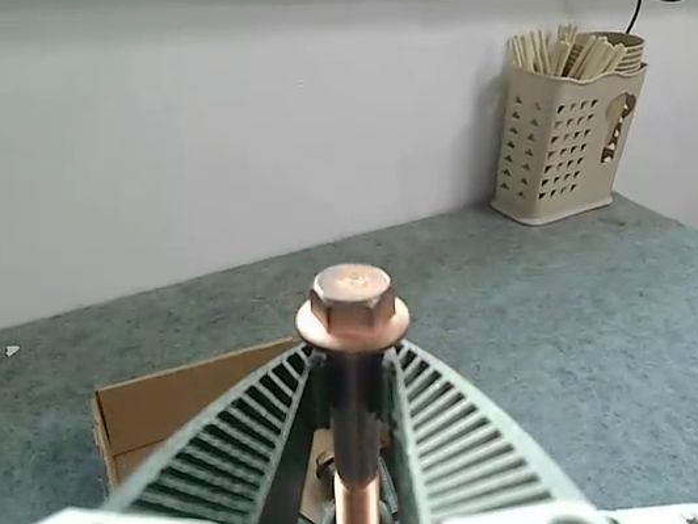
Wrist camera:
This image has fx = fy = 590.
Query: Measured from the camera, is the black sleeve at 356,428 farther than the box at 186,402?
Result: no
Query: Measured from the camera, is the point at 206,335 farther than the beige perforated basket at 566,126?
Result: no
Query: Measured from the camera, is the point at 314,47 farther than the point at 664,263?
Result: no
Query: Measured from the camera, is the point at 694,237 farther than the point at 361,105?
Result: yes
Query: What is the depth value of the point at 604,250? Roughly is fine. Answer in a sentence.
Result: From the lens, the point at 604,250 is about 58 cm away.
Query: Range to the point at 579,231? Roughly is fine. Answer in a sentence.
Result: The camera is separated from the point at 579,231 by 61 cm.
